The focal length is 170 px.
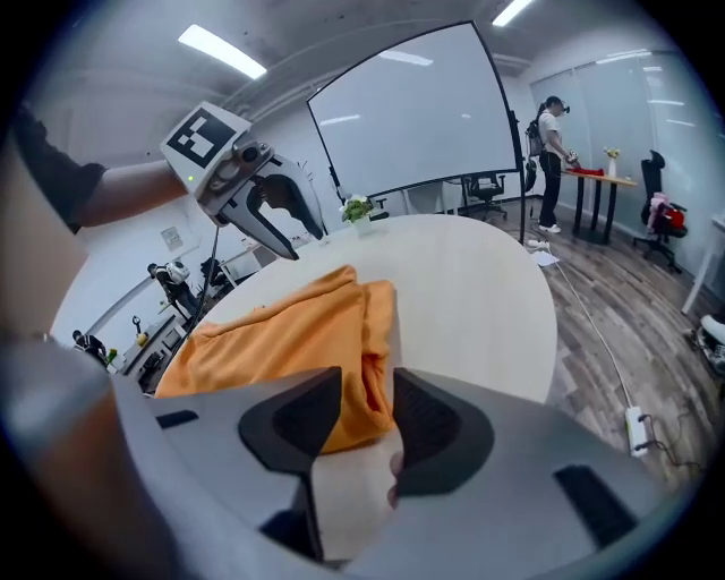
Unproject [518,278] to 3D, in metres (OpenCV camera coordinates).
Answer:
(0.213, -0.012, 0.198)

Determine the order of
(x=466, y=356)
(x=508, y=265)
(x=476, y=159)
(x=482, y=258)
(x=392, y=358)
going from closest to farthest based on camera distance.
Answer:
(x=466, y=356) < (x=392, y=358) < (x=508, y=265) < (x=482, y=258) < (x=476, y=159)

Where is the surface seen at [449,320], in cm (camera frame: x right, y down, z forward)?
(9.5, 4.0, 18.9)

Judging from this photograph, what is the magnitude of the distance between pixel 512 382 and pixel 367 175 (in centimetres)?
129.1

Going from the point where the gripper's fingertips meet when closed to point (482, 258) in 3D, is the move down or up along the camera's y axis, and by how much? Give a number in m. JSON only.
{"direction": "up", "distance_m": 0.102}

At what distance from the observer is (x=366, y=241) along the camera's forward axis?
0.55m

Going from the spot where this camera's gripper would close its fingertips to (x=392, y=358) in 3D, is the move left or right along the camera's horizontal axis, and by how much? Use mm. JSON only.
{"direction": "right", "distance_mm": 32}

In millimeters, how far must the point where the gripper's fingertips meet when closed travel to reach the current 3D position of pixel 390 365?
67

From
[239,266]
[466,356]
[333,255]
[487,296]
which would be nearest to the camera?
[466,356]

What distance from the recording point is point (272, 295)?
0.43 m

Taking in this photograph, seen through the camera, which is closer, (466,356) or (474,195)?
(466,356)

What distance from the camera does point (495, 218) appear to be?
7.177ft

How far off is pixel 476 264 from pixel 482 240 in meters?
0.10

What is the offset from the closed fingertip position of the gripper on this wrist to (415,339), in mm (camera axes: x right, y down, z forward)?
(59, 7, 77)

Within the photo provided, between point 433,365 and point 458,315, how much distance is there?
73mm

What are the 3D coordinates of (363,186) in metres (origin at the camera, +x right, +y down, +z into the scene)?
(-0.044, -0.725, 1.134)

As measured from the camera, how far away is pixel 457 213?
8.265ft

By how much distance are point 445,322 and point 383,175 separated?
1.14m

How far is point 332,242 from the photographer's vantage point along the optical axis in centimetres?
68.9

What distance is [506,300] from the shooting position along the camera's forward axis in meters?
0.18

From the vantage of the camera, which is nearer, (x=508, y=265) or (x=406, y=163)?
(x=508, y=265)

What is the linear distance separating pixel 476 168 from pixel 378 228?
0.69 meters

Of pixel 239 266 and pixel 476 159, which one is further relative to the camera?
pixel 239 266

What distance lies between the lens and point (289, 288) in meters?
0.43

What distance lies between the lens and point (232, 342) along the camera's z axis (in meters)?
0.17

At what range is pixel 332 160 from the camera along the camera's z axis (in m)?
1.10

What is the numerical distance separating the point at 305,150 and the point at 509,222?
348.5cm
